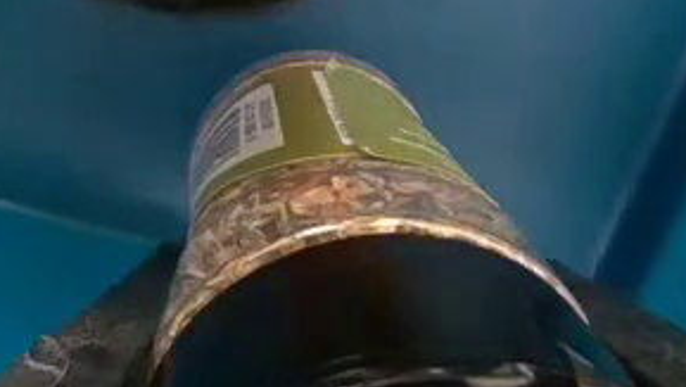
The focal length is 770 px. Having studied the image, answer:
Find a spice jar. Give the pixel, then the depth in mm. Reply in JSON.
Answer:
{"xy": [326, 179], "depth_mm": 88}

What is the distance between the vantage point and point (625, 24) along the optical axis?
0.573 ft

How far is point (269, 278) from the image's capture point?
74mm

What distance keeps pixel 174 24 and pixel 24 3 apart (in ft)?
0.103

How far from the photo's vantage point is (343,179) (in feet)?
0.289

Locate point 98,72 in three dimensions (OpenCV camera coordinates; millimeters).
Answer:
(-53, -26, 162)

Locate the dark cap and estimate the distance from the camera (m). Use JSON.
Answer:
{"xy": [361, 335], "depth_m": 0.067}

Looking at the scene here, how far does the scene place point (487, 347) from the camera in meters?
0.066

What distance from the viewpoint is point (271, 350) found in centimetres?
6.7

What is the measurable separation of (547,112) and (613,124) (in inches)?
0.64

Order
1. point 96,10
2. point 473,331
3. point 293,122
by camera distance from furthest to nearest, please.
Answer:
point 96,10, point 293,122, point 473,331

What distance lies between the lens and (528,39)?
173mm

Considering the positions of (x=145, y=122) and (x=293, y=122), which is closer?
(x=293, y=122)

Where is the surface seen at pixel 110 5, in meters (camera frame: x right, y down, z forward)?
(-0.049, -0.040, 0.159)

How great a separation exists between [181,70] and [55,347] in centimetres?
10.1

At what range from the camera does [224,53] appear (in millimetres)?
164

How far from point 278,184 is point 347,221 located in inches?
0.52

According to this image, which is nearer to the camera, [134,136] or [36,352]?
[36,352]

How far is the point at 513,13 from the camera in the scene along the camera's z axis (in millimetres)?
171
